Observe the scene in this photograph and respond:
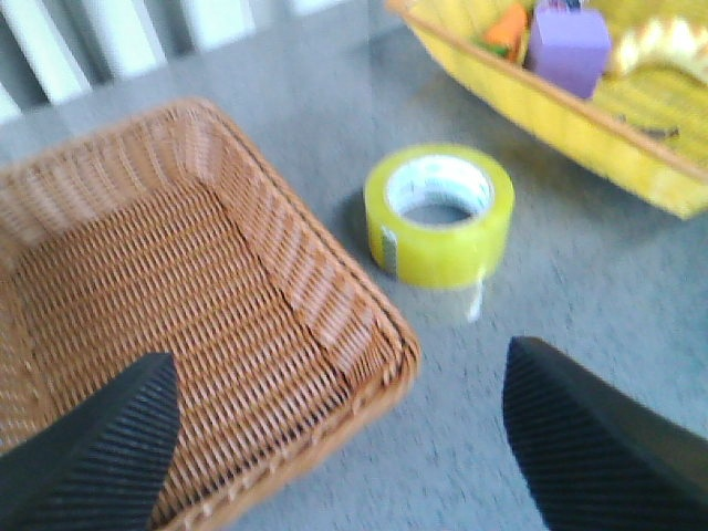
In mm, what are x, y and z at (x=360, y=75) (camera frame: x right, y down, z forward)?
(6, -186, 614)

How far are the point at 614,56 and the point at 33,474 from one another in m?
0.58

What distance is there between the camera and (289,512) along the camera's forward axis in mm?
307

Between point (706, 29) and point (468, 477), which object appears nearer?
point (468, 477)

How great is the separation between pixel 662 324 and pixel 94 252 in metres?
0.42

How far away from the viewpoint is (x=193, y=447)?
0.32 m

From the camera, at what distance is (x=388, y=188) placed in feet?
1.37

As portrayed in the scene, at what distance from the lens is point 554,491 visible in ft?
0.28

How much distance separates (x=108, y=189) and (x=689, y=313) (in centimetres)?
45.6

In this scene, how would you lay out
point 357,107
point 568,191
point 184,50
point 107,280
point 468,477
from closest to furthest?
point 468,477, point 107,280, point 568,191, point 357,107, point 184,50

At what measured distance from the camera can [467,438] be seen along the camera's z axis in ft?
1.07

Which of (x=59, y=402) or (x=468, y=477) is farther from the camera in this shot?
(x=59, y=402)

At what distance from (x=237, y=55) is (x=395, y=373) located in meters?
0.51

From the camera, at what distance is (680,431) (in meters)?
0.07

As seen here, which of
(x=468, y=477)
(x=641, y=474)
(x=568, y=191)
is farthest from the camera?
(x=568, y=191)

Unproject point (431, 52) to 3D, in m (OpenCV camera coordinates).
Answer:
(0.079, -0.192, 0.555)

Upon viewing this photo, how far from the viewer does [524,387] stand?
98mm

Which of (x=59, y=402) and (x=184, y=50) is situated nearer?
(x=59, y=402)

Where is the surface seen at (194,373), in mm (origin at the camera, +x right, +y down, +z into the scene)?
(-106, 87, 359)

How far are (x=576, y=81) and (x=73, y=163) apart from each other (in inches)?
17.63

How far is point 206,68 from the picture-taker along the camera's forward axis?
0.65 meters

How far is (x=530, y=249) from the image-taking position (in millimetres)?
421

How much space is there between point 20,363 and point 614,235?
0.43m
